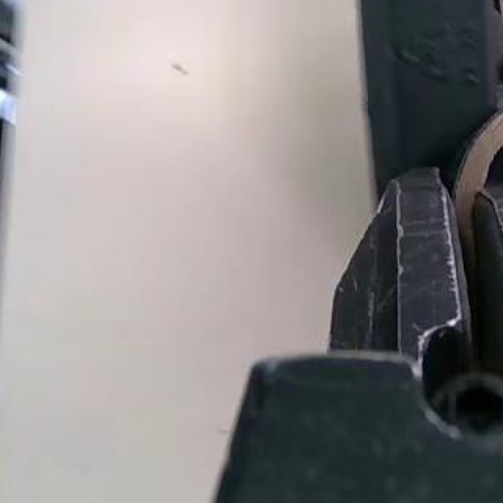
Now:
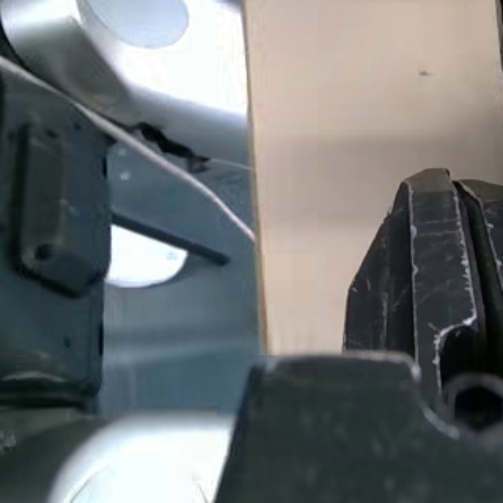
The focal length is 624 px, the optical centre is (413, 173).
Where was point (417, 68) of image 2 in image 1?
[175, 61]
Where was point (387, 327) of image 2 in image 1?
on the gripper
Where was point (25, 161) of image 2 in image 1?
out of view
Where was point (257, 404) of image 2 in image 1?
on the gripper
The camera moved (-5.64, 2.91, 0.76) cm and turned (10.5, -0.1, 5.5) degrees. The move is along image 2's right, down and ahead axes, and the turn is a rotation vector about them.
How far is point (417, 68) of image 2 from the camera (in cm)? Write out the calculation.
Same point in image 1: (175, 61)
Lens distortion: small
Without the rotation = (175, 61) rotated by (-10.5, 0.1, -5.5) degrees = (175, 199)
Disparity in x = 175 - 417 = -242 px
Pixels from centre = 175 - 413 = -238 px
Depth = (focal length * move right - pixels from centre * move ahead) / disparity = (624 * (-5.64) - (-238) * 0.76) / (-242) = (-3519.36 - (-180.88)) / (-242) = -3338.48 / (-242) = 13.8 cm
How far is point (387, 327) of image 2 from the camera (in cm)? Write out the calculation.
Same point in image 1: it moves with the camera, so can't triangulate
Estimated depth ~ 6.2 cm
